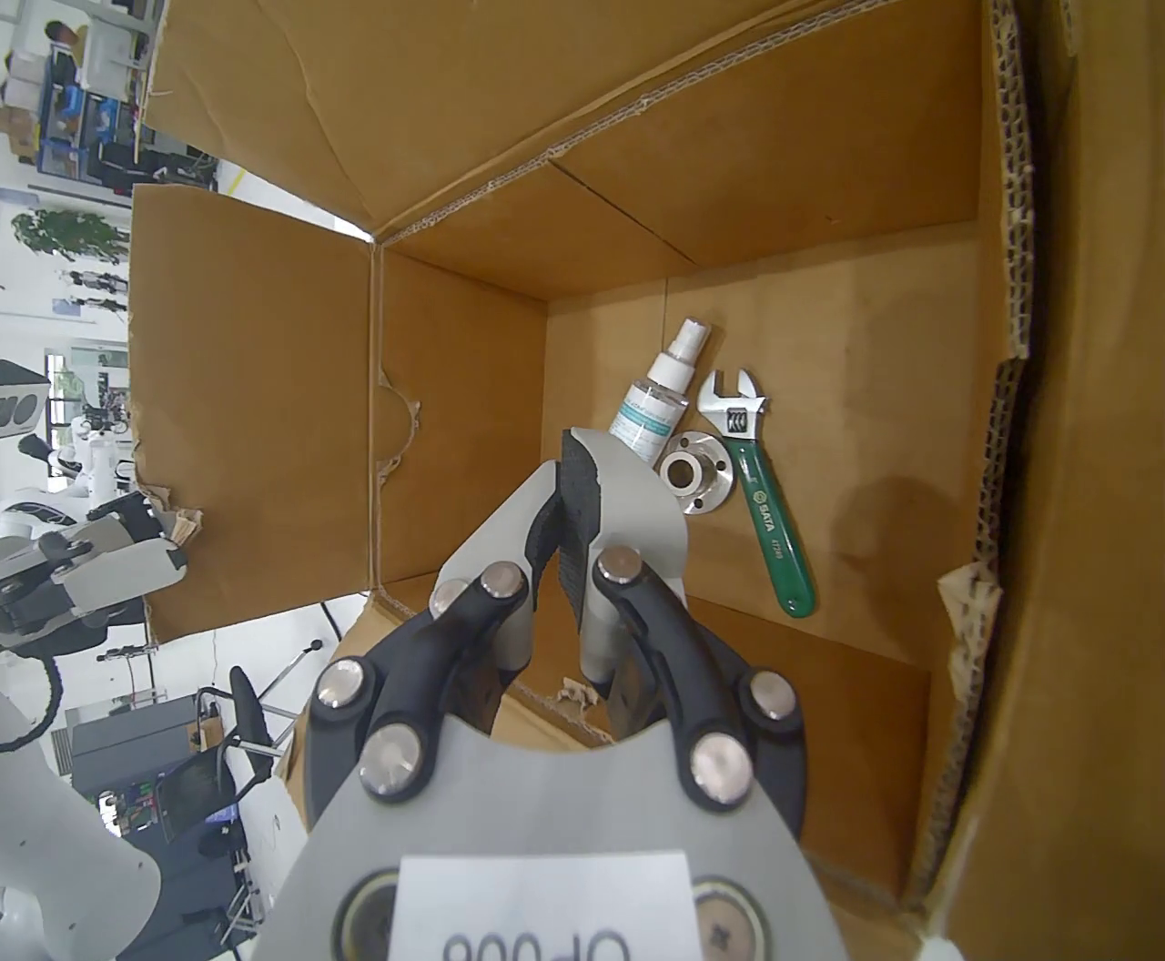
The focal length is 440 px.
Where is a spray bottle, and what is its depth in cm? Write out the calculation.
Position in the image: (653, 409)
Edges: (646, 377), (688, 401)
Size in pixels = sqrt((688 - 646)^2 + (401 - 377)^2) = 48 px
Physical size: about 3.2 cm
Depth = focal length * physical size / size in pixels = 440 * 3.2 / 48 = 29.3 cm
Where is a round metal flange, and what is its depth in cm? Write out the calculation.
Position in the image: (697, 471)
Edges: (675, 436), (720, 504)
Size in pixels = sqrt((720 - 675)^2 + (504 - 436)^2) = 82 px
Physical size: about 5.3 cm
Depth = focal length * physical size / size in pixels = 440 * 5.3 / 82 = 28.4 cm
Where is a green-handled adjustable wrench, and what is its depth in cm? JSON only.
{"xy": [734, 415], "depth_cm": 26.5}
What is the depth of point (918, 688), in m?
0.197
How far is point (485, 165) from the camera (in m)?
0.195
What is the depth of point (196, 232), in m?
0.208
